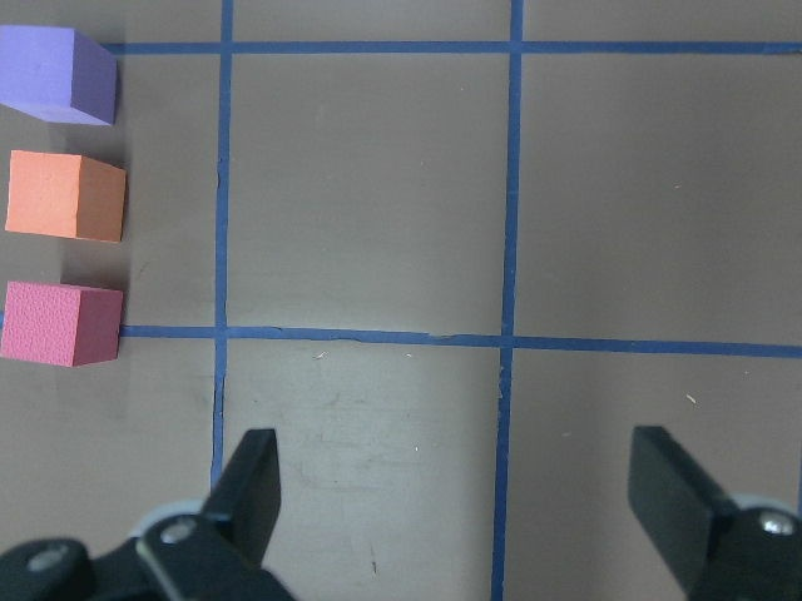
[request] What is the depth gap between the gripper fingertips and the orange block at x=63, y=194, along the approach direction only? Reply in plain English.
[reply] Roughly 0.291 m.
[request] Is the orange block at x=63, y=194 to the gripper's left or to its right? Reply in plain English.
[reply] My answer: left.
[request] My fingers vs the pinkish-red block at x=57, y=324: how far apart, left to right? Reply in plain English.
[reply] It's 0.285 m to the left.
[request] up or down in the cam view to aim at the orange block at x=63, y=194
Reply in plain English.
[reply] Shift up, then it points at the orange block at x=63, y=194.
[request] How far forward of the tool tip is the pinkish-red block at x=57, y=324, along the tool axis? Reply in plain English.
[reply] About 0.274 m along the axis.
